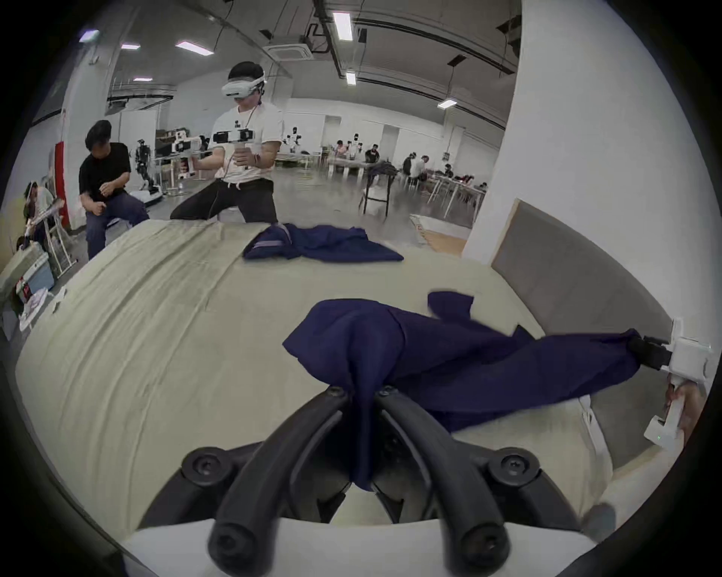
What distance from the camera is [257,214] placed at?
3.119ft

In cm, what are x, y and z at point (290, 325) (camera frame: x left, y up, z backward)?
(15.2, -7.8, -44.2)

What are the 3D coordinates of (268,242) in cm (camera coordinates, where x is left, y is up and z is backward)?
(29.0, 14.9, -62.2)

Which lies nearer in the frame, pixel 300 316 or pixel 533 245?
pixel 300 316

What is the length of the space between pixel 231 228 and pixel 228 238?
10.0 centimetres

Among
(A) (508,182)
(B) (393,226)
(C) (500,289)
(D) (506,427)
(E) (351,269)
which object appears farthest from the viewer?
(B) (393,226)

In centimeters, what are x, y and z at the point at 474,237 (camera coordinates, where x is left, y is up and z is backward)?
(-79.2, 36.5, -133.4)

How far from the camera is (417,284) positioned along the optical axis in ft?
2.231

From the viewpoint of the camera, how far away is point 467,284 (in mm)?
755

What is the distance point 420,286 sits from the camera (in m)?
0.670

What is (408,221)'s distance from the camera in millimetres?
3136

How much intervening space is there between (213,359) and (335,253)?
0.492 meters

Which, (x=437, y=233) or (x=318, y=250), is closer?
(x=318, y=250)

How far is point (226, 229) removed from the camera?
0.763m

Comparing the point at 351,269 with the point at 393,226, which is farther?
the point at 393,226

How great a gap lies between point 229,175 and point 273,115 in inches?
15.78

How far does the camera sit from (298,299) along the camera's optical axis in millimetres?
514

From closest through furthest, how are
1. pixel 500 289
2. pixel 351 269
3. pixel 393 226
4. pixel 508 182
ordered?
pixel 351 269 → pixel 500 289 → pixel 508 182 → pixel 393 226

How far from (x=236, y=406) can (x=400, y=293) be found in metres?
0.501

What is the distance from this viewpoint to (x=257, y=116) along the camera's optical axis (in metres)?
0.772

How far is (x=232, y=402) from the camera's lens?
278mm

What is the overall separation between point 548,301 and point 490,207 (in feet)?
2.693

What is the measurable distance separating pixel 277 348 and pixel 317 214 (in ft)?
8.362
